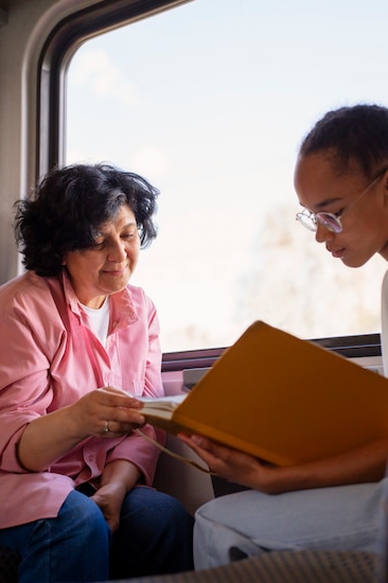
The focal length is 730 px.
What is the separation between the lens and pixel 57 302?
179 cm

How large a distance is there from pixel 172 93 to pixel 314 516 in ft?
5.81

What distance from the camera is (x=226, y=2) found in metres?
2.40

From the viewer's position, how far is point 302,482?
3.70ft

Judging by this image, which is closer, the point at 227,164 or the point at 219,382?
the point at 219,382

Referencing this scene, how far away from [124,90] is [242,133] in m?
0.55

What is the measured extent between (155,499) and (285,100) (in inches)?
47.9

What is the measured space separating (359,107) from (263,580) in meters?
1.03

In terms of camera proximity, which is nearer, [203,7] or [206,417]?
[206,417]

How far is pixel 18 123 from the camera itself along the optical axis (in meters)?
2.69

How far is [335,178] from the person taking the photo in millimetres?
1422

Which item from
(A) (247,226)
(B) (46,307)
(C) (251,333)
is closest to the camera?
(C) (251,333)

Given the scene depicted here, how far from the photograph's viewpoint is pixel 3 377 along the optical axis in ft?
5.19

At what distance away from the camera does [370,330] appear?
77.8 inches

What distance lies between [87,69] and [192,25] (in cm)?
47

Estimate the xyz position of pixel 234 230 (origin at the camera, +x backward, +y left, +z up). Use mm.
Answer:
(-2248, -125, 186)

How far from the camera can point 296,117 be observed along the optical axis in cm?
217

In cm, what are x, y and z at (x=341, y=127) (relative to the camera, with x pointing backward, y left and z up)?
(-146, -29, 32)

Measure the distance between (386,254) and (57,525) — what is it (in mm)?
836

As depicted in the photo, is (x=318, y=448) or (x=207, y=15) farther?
(x=207, y=15)

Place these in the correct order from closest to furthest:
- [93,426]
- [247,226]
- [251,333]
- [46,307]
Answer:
[251,333]
[93,426]
[46,307]
[247,226]

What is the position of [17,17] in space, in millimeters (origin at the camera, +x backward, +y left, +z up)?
(-2734, 651, 1010)

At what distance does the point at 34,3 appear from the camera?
270 centimetres
